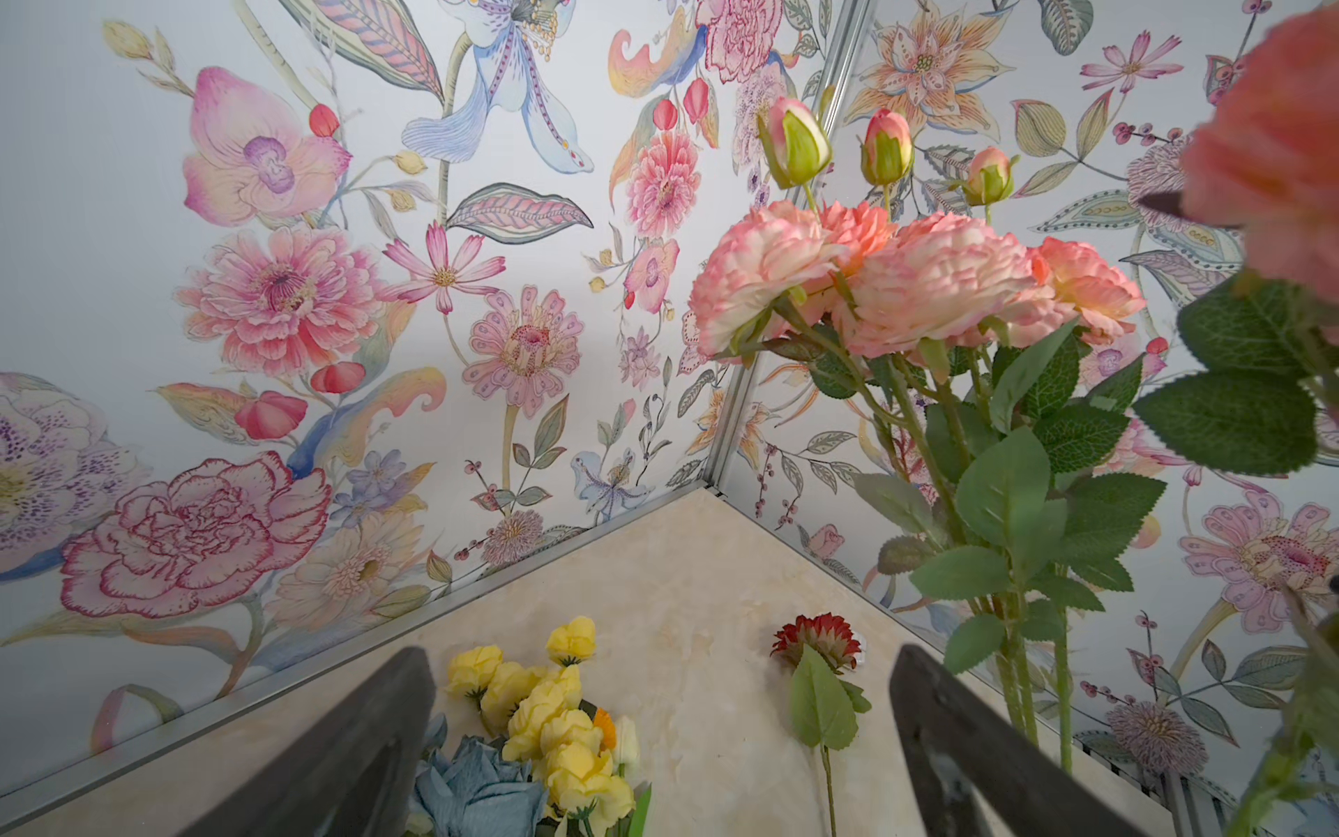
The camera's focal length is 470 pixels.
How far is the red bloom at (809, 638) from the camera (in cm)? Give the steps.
Actual size ≈ 10.4 cm
Edges: (775, 635), (859, 644)
Size in pixels = √((859 − 775)² + (644 − 635)²) = 84 px
Depth = focal length × actual size ÷ size in pixels = 470 × 10.4 ÷ 84 = 58.2 cm
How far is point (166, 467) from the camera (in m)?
0.333
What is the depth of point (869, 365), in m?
0.208
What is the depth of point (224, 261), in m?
0.314
